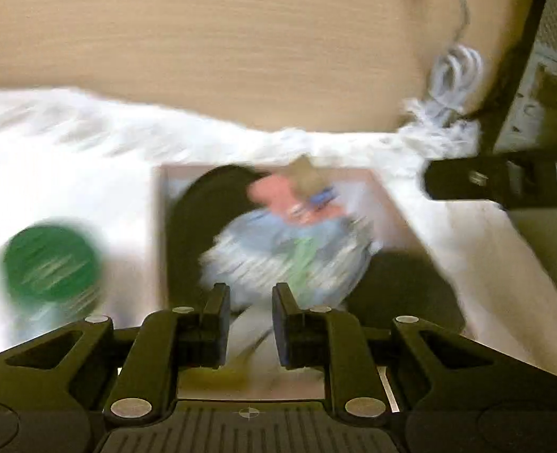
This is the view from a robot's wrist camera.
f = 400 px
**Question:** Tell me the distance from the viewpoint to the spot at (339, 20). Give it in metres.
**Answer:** 0.36m

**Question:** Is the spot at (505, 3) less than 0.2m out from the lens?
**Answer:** no

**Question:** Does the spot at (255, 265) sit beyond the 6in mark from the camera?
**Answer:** yes

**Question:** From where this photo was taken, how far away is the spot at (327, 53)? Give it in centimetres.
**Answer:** 38cm

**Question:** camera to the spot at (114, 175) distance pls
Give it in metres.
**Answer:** 0.33m

